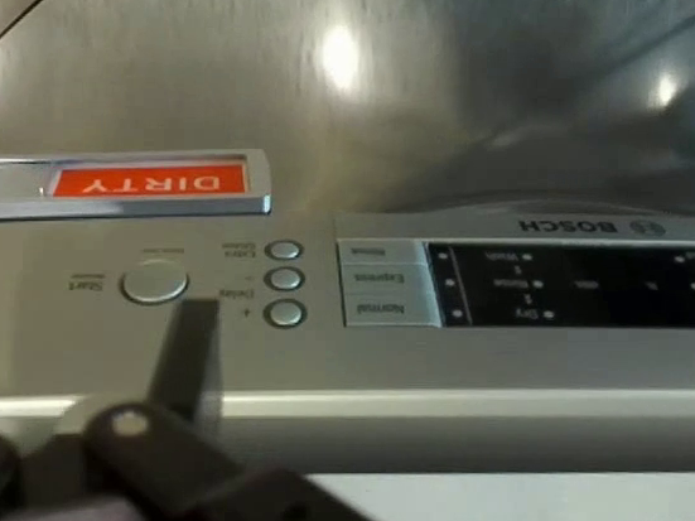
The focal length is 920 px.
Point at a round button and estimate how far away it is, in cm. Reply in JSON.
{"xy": [153, 281], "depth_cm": 29.6}
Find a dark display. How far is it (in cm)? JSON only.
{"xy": [556, 285], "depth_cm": 29.6}
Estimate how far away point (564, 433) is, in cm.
26.1
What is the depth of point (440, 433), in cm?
26.0
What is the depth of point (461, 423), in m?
0.258
